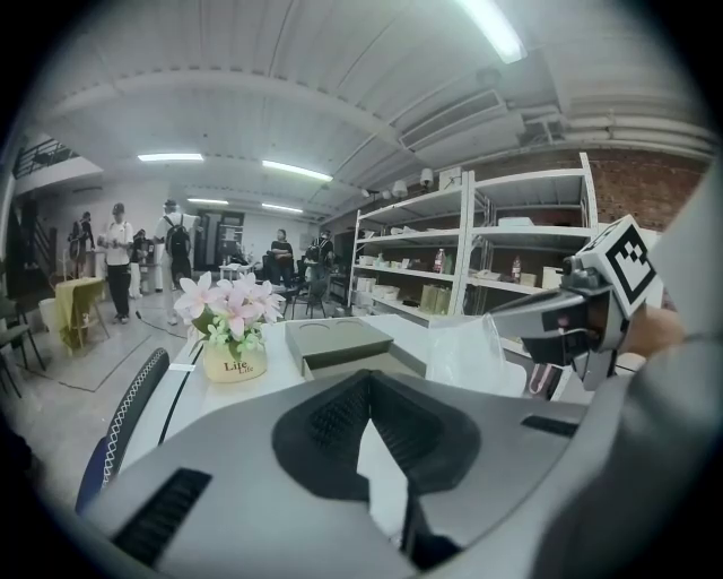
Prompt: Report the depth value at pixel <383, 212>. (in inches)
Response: 91.9in.

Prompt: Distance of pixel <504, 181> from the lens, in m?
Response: 1.016m.

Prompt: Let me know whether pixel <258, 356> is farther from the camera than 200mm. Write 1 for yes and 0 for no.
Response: 1

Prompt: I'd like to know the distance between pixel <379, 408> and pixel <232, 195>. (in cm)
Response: 571.0cm.

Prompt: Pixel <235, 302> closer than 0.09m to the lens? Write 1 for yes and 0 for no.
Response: 0

